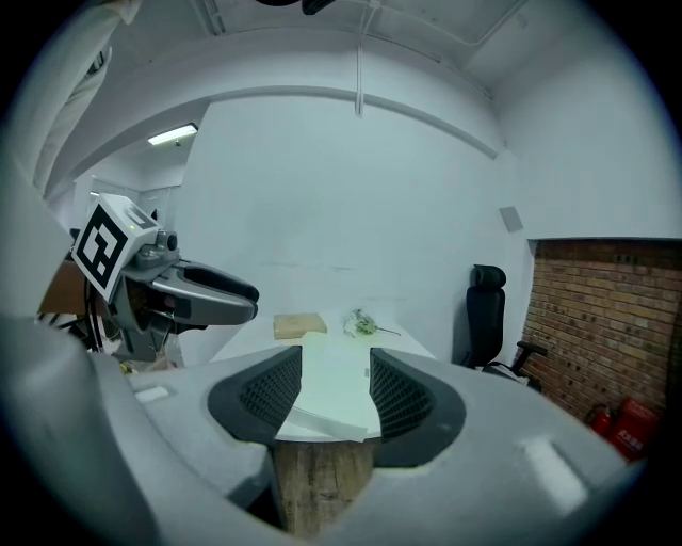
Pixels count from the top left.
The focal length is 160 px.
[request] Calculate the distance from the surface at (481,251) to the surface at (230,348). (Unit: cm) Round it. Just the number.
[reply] 154
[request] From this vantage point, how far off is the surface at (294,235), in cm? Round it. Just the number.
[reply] 73
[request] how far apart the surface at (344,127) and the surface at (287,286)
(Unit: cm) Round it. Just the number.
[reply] 91
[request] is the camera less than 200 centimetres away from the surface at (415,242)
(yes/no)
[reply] Yes.
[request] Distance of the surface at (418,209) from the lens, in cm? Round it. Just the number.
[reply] 83
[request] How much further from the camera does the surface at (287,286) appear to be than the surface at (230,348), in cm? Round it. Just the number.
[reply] 28
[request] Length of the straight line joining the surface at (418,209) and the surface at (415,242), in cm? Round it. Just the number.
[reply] 19
